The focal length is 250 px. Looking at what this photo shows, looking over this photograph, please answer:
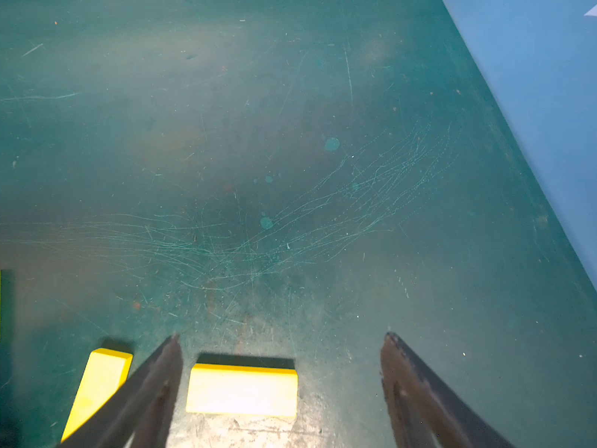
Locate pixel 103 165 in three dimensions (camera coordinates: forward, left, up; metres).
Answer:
(0.252, 0.213, 0.059)

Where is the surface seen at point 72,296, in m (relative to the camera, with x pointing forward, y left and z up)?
(0.219, 0.214, -0.064)

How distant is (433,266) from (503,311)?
0.083 m

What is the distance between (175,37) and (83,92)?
0.429 ft

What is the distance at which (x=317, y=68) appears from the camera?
0.330 m

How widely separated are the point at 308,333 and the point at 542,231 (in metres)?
0.303

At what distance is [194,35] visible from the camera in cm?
31.1

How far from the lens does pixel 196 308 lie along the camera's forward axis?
237mm

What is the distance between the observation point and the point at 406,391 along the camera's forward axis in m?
0.084

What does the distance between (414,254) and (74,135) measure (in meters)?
0.397

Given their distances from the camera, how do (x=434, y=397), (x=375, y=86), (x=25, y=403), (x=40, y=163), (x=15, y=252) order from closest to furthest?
1. (x=434, y=397)
2. (x=25, y=403)
3. (x=15, y=252)
4. (x=40, y=163)
5. (x=375, y=86)

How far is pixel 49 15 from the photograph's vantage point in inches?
11.11

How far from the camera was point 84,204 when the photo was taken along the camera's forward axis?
239 millimetres

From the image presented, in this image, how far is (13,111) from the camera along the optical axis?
24.7 cm

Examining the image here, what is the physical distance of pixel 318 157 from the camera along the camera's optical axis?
29.9cm

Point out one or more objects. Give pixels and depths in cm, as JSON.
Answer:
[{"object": "crosswise orange-yellow block", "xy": [241, 391], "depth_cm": 21.5}]

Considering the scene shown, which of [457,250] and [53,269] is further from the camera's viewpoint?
[457,250]

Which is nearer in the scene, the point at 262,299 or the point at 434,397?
the point at 434,397
